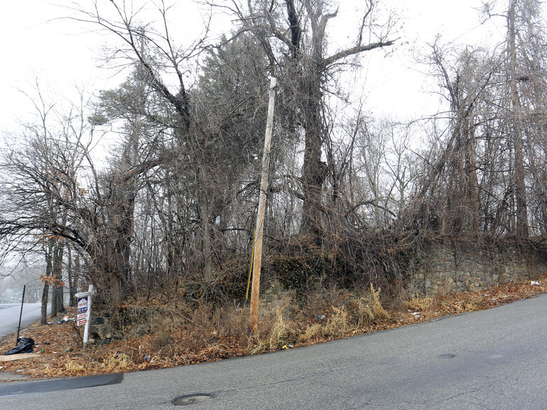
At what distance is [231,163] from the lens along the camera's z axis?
1310 cm

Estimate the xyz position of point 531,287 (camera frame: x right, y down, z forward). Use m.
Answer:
(10.04, 3.22, 14.42)

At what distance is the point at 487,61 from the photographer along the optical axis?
1475 centimetres

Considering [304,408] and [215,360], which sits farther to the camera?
[215,360]

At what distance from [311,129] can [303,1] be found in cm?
470

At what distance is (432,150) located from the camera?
573 inches

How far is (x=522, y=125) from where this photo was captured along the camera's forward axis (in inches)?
566

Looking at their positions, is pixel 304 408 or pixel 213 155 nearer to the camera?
pixel 304 408

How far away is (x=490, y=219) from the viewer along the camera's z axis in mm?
15724

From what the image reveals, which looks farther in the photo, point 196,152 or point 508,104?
point 508,104

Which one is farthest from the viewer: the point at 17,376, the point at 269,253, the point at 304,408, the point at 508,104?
the point at 508,104

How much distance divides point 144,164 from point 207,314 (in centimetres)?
546

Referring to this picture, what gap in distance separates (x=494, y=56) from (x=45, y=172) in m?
16.9

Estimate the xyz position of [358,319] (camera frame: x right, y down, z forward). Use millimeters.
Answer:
(2520, 3367, 10908)

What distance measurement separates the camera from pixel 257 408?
5003mm

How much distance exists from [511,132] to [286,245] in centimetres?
999

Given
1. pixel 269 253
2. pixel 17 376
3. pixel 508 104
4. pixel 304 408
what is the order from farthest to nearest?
pixel 508 104 → pixel 269 253 → pixel 17 376 → pixel 304 408

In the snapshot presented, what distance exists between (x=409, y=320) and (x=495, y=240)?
7268mm

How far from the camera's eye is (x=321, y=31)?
1347cm

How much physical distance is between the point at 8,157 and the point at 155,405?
30.3ft

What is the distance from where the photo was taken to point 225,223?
12681 mm

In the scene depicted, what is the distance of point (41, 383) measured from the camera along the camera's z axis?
298 inches

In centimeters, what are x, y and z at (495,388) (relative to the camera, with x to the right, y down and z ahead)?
(298, 247, 497)
